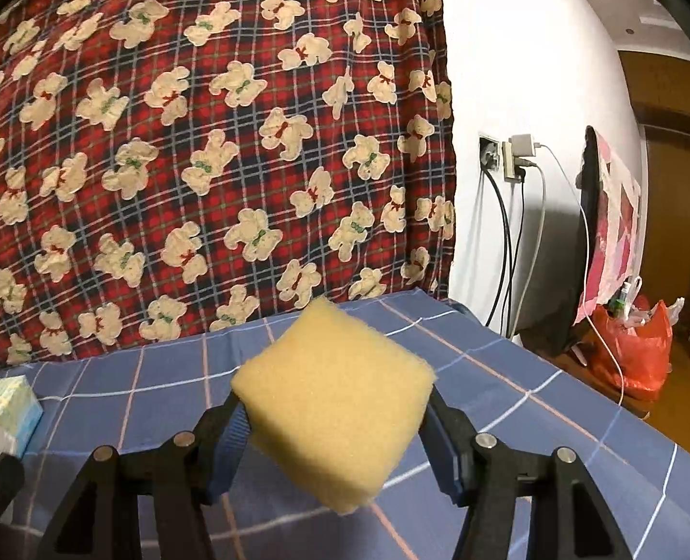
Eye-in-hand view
Do you think the spot at pixel column 142, row 389 or the spot at pixel column 294, row 250 is closer to the camera?
the spot at pixel column 142, row 389

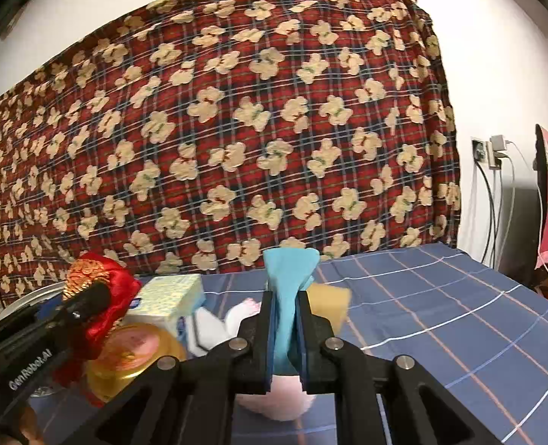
Do you think the spot at pixel column 344, row 329 or the spot at pixel column 446, row 122 is closer to the camera?
the spot at pixel column 344, row 329

